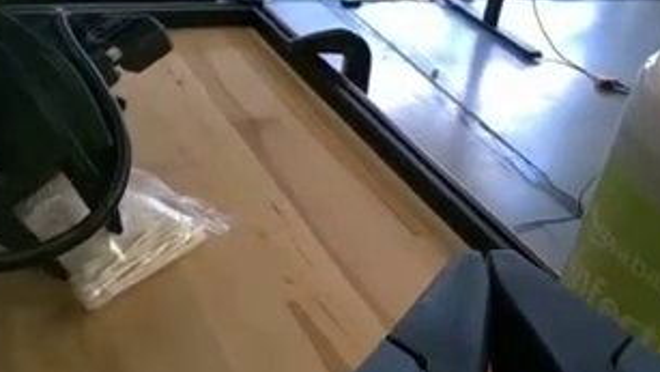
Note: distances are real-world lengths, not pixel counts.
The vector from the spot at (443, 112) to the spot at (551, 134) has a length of 40.9cm.
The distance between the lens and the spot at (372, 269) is 44.7cm.
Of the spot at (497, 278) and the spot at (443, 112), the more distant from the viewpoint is the spot at (443, 112).
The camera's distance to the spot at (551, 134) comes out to 250.2cm.
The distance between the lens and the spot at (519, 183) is 217.4cm.
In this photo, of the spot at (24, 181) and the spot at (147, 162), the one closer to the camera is the spot at (24, 181).
